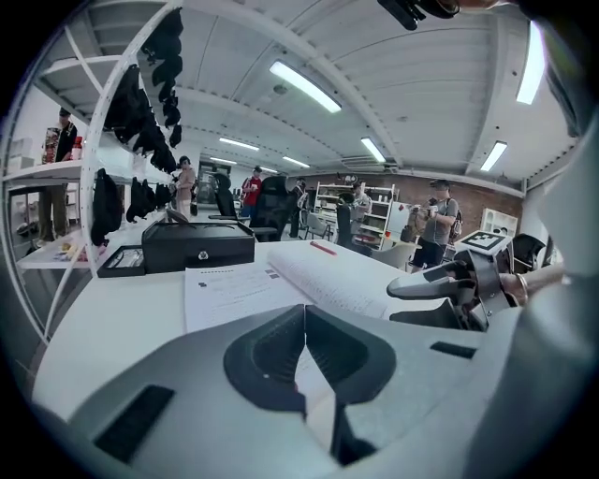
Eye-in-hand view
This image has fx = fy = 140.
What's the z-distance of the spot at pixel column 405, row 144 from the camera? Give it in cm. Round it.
253 cm.
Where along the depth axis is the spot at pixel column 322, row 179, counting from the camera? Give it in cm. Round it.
I'd estimate 488 cm.
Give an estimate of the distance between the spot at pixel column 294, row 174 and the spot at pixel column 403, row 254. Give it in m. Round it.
I'd say 4.73 m.
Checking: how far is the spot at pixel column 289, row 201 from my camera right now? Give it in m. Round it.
I'd say 1.09 m.
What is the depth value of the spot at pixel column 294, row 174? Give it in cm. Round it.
502 cm.
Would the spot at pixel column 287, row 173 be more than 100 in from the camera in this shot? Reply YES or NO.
YES
